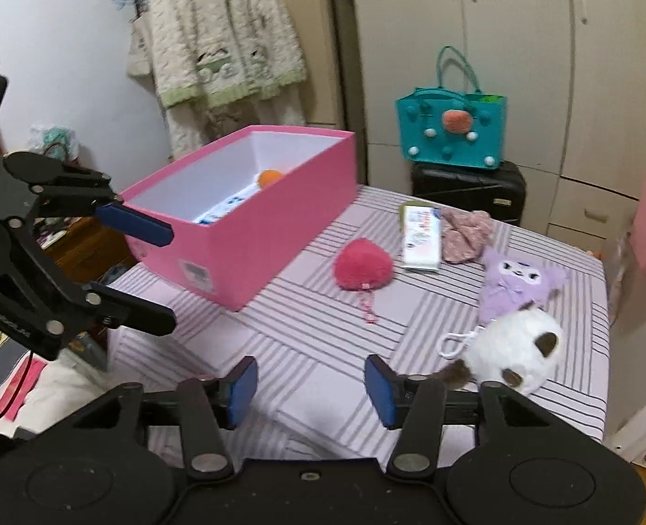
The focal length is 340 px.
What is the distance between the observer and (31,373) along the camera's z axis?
0.54 metres

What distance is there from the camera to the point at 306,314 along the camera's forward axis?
0.34 metres

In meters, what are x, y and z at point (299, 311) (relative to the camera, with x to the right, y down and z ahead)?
(-0.023, 0.049, 0.342)

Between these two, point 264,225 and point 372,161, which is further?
point 372,161

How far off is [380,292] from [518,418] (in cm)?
27.7

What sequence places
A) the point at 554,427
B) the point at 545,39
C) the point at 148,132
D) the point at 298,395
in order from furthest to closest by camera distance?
the point at 148,132 → the point at 545,39 → the point at 298,395 → the point at 554,427

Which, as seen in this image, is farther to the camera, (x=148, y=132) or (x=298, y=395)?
(x=148, y=132)

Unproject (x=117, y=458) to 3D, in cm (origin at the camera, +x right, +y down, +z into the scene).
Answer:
(-4.2, 4.0, 5.3)

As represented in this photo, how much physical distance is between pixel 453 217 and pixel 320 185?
169 millimetres

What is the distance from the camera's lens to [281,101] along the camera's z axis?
3.977 ft

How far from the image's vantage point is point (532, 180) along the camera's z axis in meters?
0.96

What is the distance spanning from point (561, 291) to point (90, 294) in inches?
16.90

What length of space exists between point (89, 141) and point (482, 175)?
1.48m

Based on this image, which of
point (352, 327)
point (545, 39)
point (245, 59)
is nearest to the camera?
point (352, 327)

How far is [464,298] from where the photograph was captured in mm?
334

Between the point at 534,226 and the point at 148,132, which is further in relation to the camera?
the point at 148,132

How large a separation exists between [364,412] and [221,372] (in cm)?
13.2

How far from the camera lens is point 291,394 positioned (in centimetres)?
26.4

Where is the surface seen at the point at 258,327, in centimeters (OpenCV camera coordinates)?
(-6.3, 6.4, 32.7)

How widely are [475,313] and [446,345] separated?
54 millimetres

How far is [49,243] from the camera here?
84.0cm

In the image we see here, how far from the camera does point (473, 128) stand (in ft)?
2.63

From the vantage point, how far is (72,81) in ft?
3.20
